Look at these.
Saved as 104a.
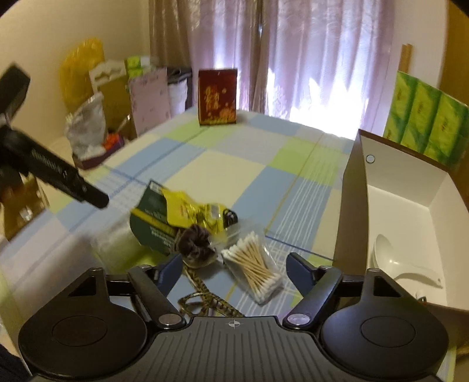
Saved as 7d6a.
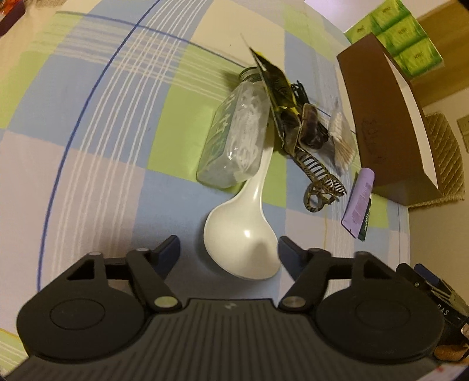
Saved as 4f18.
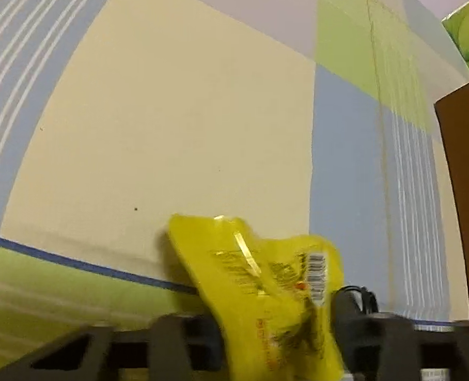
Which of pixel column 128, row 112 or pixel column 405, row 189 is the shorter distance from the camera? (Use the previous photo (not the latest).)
Pixel column 128, row 112 sits closer.

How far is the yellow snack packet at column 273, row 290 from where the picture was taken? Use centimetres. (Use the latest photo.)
It's roughly 13.8 cm from the lens.

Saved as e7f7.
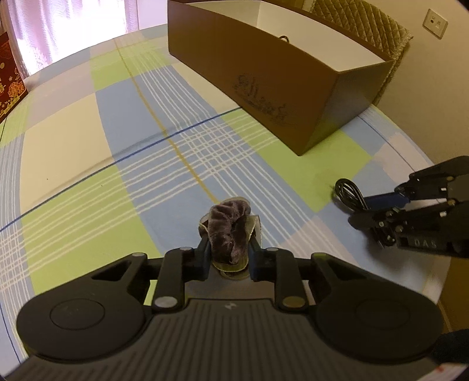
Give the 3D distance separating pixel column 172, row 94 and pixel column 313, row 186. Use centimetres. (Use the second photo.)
It comes to 18.1 cm.

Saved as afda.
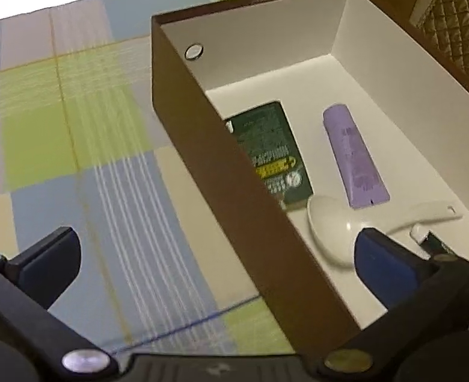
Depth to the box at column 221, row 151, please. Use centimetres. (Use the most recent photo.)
30.9 cm from the camera.

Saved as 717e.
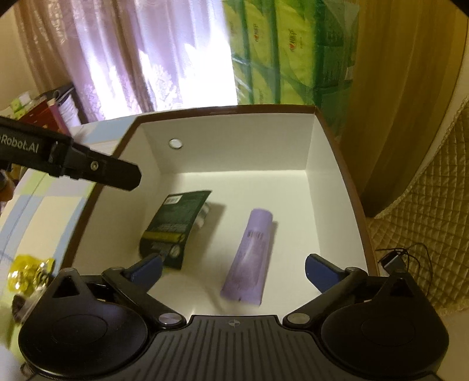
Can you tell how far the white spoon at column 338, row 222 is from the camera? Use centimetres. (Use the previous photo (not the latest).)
36.8 cm, roughly.

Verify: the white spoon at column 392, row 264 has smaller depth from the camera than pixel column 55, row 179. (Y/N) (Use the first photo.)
N

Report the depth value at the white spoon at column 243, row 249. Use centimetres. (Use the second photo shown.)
17.6 cm or so.

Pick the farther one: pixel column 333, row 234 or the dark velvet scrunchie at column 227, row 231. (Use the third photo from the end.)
Pixel column 333, row 234.

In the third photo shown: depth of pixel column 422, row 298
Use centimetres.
Looks like 22.2 cm.

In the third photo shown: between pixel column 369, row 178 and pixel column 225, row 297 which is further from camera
I think pixel column 369, row 178.

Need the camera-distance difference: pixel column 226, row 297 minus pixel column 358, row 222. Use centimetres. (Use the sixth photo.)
The gap is 7.0 cm.

